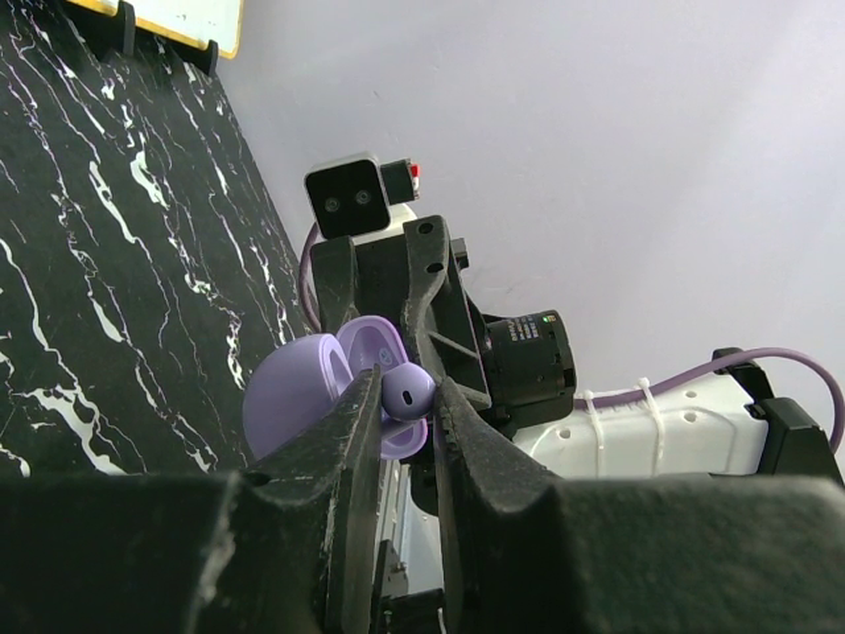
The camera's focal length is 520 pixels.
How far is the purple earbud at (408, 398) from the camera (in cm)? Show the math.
Physical size ≈ 1.6 cm
Endpoints: (408, 362), (408, 420)
Size in the image = 420 − 362 = 58 px
Distance from the camera = focal length × physical size / size in the image = 520 × 1.6 / 58 = 14.3 cm
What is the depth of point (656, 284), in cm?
65.1
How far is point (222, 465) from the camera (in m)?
0.339
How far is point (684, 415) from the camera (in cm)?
35.2
